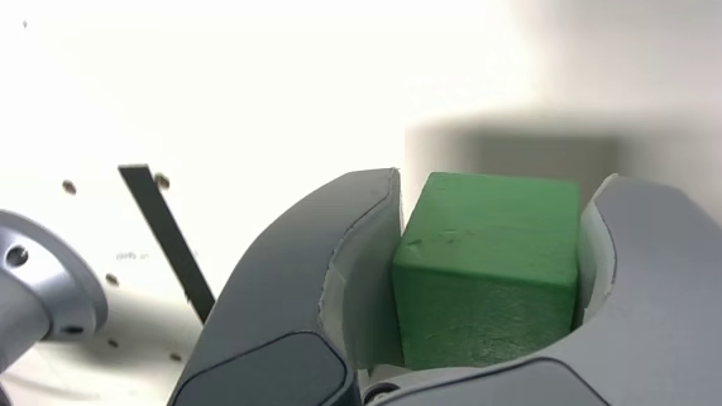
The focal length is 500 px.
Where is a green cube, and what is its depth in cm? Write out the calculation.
Location: (484, 259)
Edge pixels: (393, 270), (577, 274)
Size in pixels = √((577 - 393)² + (274 - 270)²) = 184 px
Real size ≈ 3.7 cm
Distance = focal length × real size / size in pixels = 500 × 3.7 / 184 = 10.1 cm
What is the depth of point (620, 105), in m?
0.17
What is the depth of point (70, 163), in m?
0.26
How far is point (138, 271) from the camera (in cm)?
29.5
